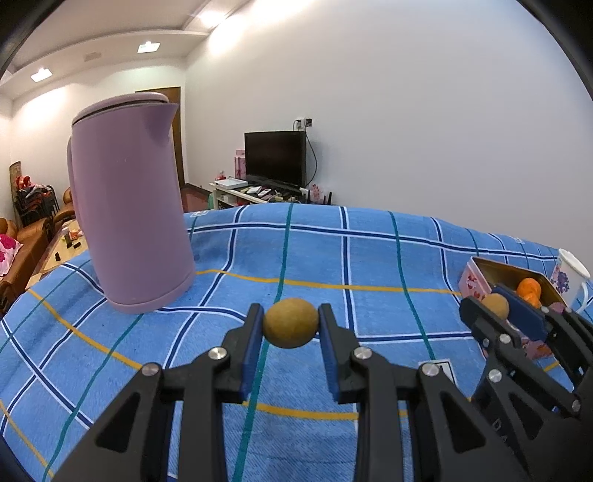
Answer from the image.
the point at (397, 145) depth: 116 cm
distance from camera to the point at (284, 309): 11 cm
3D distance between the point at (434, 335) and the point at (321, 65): 187 cm
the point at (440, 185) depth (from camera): 105 cm
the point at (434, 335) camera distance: 19 cm
